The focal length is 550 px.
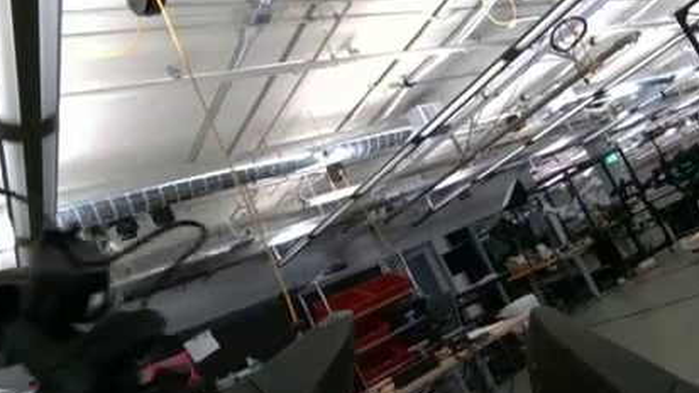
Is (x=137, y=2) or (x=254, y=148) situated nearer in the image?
(x=137, y=2)

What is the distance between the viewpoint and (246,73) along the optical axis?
3.50 meters

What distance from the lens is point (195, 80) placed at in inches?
125.16

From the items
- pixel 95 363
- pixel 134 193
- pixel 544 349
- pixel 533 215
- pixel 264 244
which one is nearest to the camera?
pixel 544 349

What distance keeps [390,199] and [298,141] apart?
1.17m

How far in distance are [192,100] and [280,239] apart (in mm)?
1856

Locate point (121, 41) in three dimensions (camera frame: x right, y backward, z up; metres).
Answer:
(-1.133, -2.861, 0.767)

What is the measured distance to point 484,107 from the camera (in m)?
5.22

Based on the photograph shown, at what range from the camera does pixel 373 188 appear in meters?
5.22

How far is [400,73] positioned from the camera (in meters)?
4.45

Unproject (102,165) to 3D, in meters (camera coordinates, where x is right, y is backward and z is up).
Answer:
(-1.625, -3.747, 0.201)

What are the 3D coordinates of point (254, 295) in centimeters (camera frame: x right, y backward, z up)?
(-83.3, -489.3, -88.3)

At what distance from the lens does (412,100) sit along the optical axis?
4988 millimetres

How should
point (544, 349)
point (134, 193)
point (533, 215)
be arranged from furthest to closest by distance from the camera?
1. point (533, 215)
2. point (134, 193)
3. point (544, 349)

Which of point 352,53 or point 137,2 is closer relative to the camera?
point 137,2

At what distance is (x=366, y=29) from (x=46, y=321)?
3.44m

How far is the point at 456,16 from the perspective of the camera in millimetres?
4011

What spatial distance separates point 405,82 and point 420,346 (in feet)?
7.32

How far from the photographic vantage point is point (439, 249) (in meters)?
5.18

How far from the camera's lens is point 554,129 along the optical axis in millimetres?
5279

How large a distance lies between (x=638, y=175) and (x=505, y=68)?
193.6 centimetres

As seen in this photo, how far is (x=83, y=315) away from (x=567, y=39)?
4827mm

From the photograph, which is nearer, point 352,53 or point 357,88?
point 352,53
